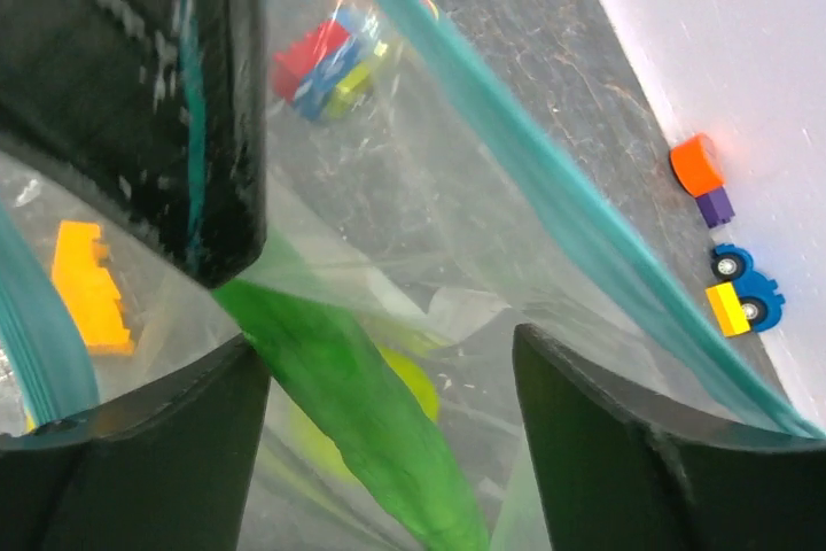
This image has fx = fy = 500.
The remaining forward travel before the fingers are even with the zipper at pixel <604, 241> is 23 cm.
Measured against the claw, the zipper at pixel <604, 241> lies right.
